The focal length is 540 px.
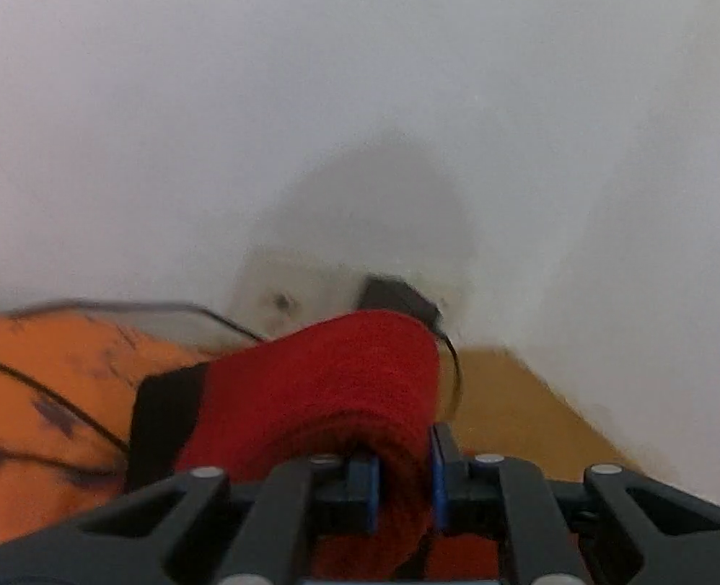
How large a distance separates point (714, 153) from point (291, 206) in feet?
1.604

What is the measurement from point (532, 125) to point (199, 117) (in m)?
0.325

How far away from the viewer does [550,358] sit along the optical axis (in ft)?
2.203

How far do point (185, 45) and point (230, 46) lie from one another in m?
0.030

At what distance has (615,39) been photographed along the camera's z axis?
477 mm

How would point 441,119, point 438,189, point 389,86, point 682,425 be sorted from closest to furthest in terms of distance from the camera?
1. point 389,86
2. point 441,119
3. point 438,189
4. point 682,425

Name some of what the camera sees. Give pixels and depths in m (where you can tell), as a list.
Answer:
- wall socket (286, 293): 0.443 m
- wooden ledge (524, 408): 0.578 m
- black cuff (164, 423)
- black plug (394, 296): 0.460 m

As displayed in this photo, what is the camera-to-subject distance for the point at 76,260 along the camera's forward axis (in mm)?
326

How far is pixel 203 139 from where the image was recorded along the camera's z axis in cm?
33.6

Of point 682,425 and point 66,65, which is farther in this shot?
point 682,425

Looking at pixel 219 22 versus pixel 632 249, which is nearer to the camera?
pixel 219 22

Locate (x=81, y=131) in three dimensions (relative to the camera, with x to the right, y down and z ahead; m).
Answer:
(-0.170, -0.098, 0.285)

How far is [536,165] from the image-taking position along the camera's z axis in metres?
0.531

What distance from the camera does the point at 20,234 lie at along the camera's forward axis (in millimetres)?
293

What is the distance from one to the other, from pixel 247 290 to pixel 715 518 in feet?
1.264

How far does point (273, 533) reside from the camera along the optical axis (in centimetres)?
7.4

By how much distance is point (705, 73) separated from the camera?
20.40 inches

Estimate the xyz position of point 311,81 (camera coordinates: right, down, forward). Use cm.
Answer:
(-3.5, -14.6, 35.1)
